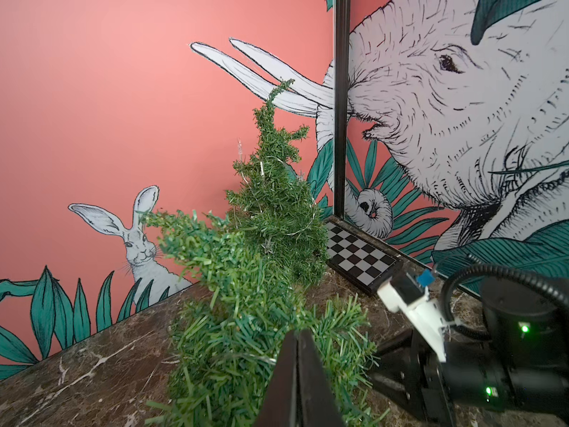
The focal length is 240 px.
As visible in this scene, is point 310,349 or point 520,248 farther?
point 520,248

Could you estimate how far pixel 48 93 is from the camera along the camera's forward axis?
444mm

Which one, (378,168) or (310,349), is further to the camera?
(378,168)

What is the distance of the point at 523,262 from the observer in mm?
500

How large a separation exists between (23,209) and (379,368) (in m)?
0.663

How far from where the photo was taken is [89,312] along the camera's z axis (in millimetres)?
599

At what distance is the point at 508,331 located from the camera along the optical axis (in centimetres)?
19.3

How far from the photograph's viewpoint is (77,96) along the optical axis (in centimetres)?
46.5

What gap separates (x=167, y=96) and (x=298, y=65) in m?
0.366

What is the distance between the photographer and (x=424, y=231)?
26.84 inches

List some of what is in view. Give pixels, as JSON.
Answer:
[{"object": "string light", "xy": [312, 218]}]

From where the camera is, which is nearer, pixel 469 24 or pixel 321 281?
pixel 469 24

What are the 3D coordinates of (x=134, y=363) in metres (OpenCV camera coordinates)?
(-0.311, 0.292, 0.523)

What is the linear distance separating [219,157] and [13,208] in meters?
0.399

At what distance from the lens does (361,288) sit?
1.986 ft

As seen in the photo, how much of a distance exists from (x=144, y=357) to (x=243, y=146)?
52.1cm

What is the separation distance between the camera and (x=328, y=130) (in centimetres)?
81.6

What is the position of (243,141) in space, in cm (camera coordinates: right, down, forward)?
(-11.4, -18.9, 67.5)
